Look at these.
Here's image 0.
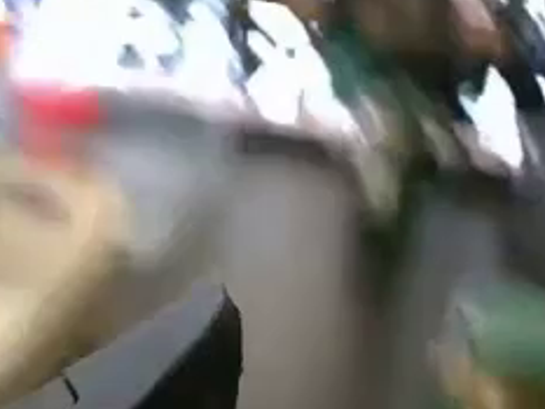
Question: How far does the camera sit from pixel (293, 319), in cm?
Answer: I'd say 53.6 cm.

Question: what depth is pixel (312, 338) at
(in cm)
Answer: Somewhere near 52.0 cm.

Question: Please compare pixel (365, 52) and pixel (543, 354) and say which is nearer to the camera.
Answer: The nearer one is pixel (543, 354).

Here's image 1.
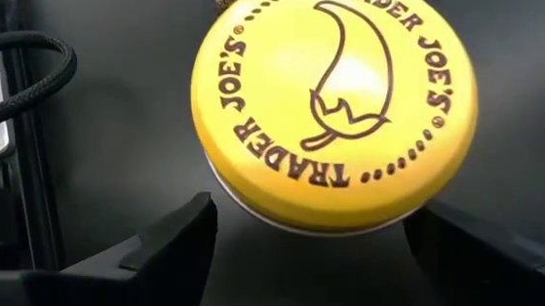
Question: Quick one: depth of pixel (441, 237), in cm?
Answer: Looks like 8.3 cm.

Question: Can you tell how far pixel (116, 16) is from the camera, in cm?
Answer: Somewhere near 19.6 cm.

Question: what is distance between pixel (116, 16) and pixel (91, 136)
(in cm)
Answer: Roughly 7.8 cm.

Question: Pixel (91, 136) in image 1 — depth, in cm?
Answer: Its depth is about 17.7 cm.

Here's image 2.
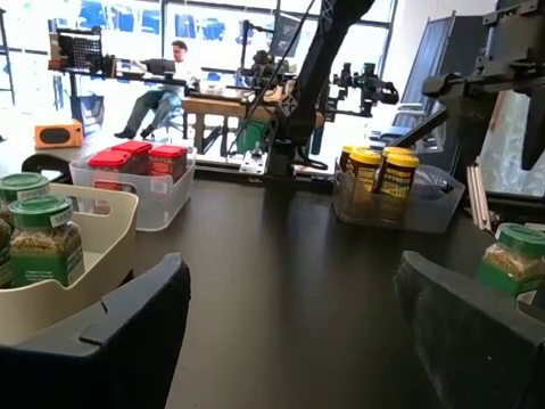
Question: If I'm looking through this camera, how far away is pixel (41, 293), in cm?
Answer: Depth: 25.7 cm.

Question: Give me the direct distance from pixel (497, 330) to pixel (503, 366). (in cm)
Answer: Best guess: 0.6 cm.

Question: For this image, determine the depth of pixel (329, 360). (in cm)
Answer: 33.4 cm from the camera.

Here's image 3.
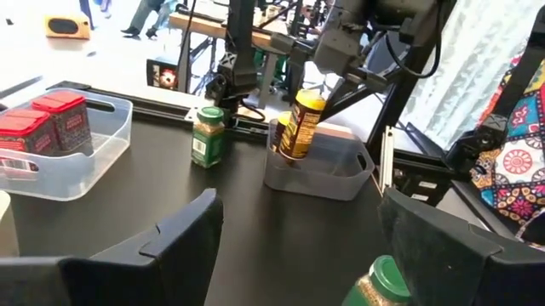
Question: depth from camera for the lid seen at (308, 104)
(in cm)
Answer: The lid seen at (308, 104) sits about 42.5 cm away.

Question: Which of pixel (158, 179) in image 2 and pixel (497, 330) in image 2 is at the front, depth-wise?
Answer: Looks like pixel (497, 330) in image 2.

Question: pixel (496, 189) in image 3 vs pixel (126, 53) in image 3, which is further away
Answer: Pixel (126, 53) in image 3 is deeper.

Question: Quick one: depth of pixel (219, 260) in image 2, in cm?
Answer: Roughly 47.0 cm from the viewpoint.

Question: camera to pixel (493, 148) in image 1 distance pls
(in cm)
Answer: It's roughly 15.1 cm from the lens.

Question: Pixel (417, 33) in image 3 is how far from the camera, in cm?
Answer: 32.4 cm from the camera.

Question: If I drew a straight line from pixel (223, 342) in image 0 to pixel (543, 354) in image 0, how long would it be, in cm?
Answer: Estimated: 22.1 cm.

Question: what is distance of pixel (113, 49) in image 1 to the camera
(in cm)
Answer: I'd say 19.0 cm.

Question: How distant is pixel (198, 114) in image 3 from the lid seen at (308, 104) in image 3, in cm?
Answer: Just about 18.6 cm.

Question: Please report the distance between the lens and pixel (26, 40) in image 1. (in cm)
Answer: That's 16.0 cm.

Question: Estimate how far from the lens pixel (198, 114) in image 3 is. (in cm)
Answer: The depth is 46.4 cm.

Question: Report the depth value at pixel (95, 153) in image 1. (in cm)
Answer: It's roughly 17.4 cm from the lens.

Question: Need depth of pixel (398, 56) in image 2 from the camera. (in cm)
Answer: About 328.7 cm.

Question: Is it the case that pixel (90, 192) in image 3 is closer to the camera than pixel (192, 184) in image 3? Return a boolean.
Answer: true

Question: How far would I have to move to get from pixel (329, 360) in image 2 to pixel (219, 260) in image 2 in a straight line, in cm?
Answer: It comes to 19.4 cm.

